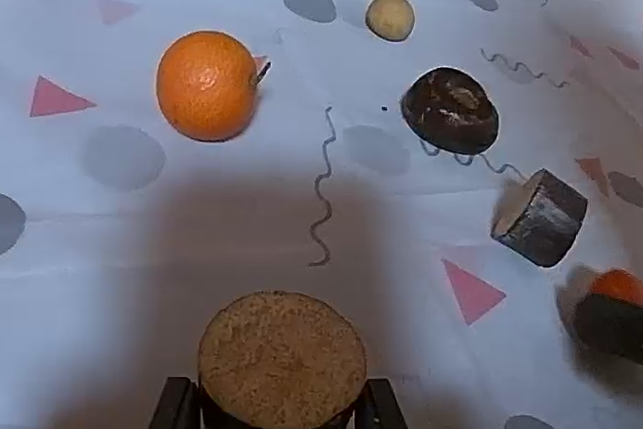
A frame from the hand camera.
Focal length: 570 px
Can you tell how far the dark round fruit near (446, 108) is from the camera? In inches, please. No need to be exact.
9 inches
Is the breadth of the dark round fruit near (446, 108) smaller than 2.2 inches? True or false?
true
